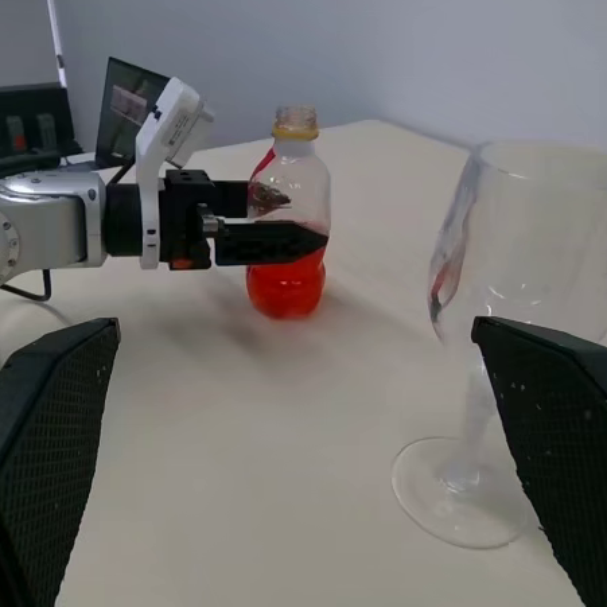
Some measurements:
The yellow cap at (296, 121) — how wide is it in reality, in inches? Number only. 1.1
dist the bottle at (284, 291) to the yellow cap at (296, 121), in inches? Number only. 4.9
